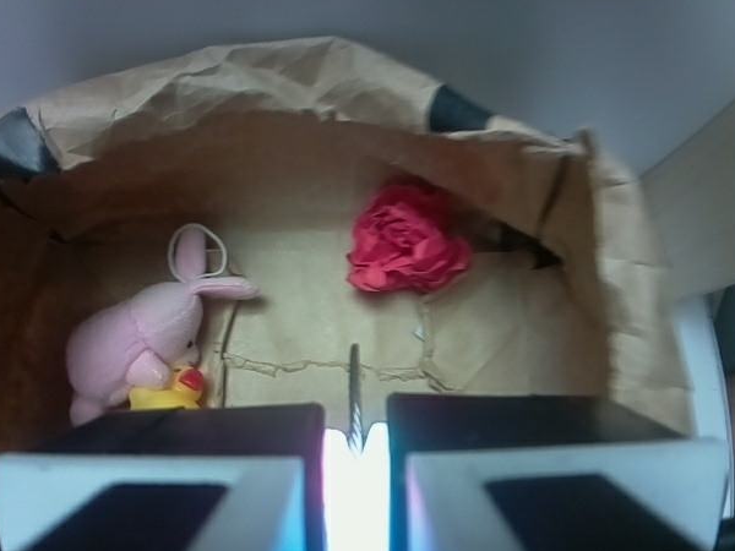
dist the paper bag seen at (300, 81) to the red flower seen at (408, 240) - 3.1 inches
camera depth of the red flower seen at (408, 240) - 7.2 inches
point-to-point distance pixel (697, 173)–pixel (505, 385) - 5.5 inches
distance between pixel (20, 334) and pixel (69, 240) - 2.0 inches
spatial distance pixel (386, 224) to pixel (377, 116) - 2.5 inches
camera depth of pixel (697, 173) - 7.6 inches
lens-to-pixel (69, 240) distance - 7.5 inches
